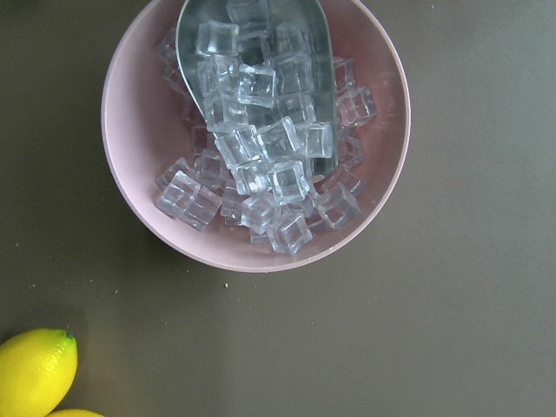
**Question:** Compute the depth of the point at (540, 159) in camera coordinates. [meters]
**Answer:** 0.361 meters.

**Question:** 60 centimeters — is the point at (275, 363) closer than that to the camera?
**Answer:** Yes.

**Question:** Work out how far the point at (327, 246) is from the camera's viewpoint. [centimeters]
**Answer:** 26.9 centimeters.

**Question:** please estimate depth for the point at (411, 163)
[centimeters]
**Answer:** 36.0 centimeters.

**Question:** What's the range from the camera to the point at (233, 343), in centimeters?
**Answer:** 36.5 centimeters.

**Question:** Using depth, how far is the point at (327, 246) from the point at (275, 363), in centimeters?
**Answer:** 15.5 centimeters.

